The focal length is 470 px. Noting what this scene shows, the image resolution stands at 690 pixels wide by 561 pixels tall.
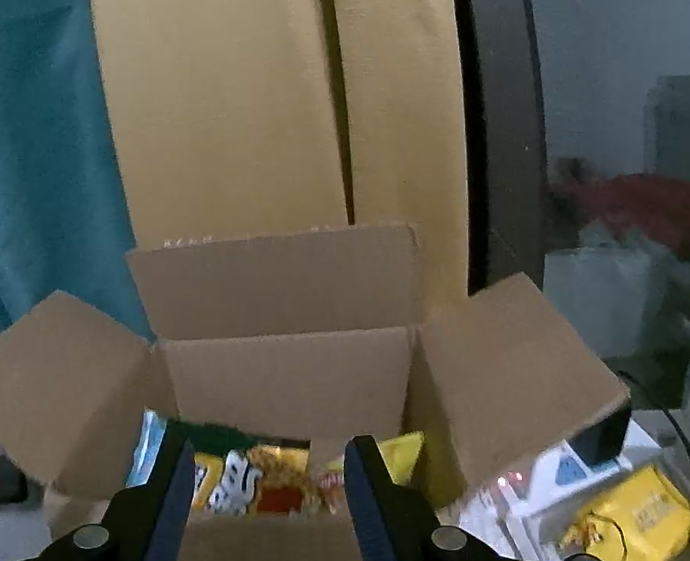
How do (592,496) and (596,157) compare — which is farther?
(596,157)

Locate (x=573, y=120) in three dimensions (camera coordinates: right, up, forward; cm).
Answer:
(26.2, 18.2, 46.6)

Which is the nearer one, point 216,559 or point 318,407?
point 216,559

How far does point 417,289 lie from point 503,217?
11.1 centimetres

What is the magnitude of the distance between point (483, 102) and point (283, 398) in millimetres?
354

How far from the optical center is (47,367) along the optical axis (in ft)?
1.093

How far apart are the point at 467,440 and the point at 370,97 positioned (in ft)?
0.831

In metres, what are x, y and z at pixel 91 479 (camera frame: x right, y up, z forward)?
(-0.190, -0.151, 0.298)

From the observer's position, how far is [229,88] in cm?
34.3

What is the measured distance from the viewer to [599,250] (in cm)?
55.4

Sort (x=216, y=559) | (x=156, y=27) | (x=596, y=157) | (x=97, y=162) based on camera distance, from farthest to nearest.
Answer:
(x=596, y=157) > (x=97, y=162) > (x=156, y=27) > (x=216, y=559)

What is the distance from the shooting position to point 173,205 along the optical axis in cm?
39.1

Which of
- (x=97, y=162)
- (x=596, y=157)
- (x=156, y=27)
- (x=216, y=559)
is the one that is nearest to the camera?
(x=216, y=559)

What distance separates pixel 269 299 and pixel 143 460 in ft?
0.609

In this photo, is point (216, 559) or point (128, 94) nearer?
point (216, 559)

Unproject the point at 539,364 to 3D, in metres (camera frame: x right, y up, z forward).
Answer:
(0.137, -0.055, 0.307)

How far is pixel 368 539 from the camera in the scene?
3.62 inches

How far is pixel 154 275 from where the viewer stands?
41.3 cm

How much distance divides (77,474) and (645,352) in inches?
28.44

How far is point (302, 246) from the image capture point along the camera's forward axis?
40.4 cm

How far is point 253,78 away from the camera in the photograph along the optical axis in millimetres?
338

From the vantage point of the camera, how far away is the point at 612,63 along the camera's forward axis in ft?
1.446

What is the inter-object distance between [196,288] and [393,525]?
373 millimetres
